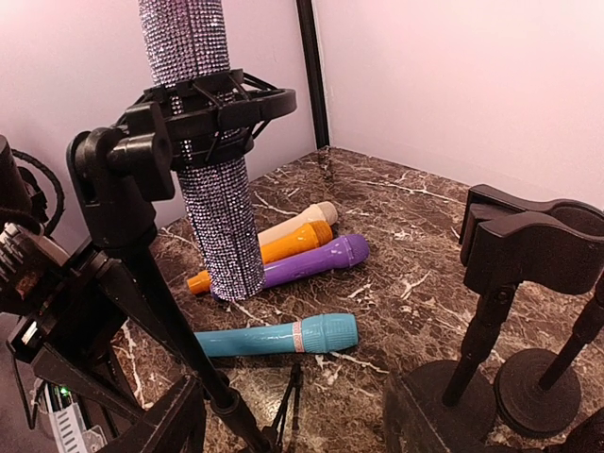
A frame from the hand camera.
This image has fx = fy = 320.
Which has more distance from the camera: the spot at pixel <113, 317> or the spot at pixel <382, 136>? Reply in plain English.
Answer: The spot at pixel <382, 136> is the farther one.
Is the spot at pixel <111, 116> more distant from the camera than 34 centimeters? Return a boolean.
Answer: true
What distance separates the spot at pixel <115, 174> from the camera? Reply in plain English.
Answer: About 8.3 centimeters.
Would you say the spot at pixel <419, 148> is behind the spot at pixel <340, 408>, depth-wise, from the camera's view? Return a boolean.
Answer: true
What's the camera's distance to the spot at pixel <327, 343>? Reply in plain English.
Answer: It's 33.2 centimeters away.
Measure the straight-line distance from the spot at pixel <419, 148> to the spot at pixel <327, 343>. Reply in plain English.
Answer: That's roughly 55.7 centimeters.
